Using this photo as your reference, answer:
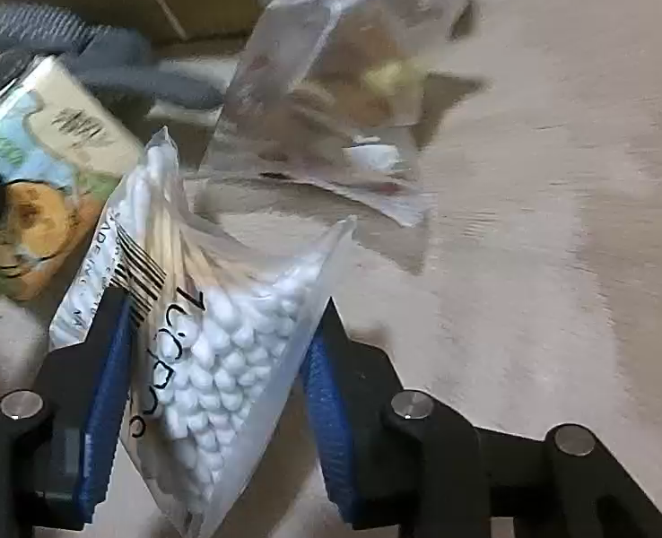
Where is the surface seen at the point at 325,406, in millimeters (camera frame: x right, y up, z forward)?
(0, -23, 93)

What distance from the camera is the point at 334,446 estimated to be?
3.35 inches

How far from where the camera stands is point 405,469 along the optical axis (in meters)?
0.08

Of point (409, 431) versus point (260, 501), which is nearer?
point (409, 431)

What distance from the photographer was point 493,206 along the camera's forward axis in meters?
0.16

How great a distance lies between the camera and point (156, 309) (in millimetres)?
112

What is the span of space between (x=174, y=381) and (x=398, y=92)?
0.09 metres

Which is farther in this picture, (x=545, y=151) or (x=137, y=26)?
(x=137, y=26)

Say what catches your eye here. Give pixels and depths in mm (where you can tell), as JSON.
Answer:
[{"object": "tissue pack", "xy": [44, 179], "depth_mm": 142}, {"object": "clear bag", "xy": [340, 81]}]

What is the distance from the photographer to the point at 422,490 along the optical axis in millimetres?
70

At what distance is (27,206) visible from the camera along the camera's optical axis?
14.0cm

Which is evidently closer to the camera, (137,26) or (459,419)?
(459,419)

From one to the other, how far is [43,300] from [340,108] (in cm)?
12.3

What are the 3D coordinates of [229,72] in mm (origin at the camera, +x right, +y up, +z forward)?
(-37, 73, 193)

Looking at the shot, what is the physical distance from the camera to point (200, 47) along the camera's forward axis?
0.20 metres

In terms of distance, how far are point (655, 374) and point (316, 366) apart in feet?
0.34

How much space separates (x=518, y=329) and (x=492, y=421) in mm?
26

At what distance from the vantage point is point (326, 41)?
13.3 cm
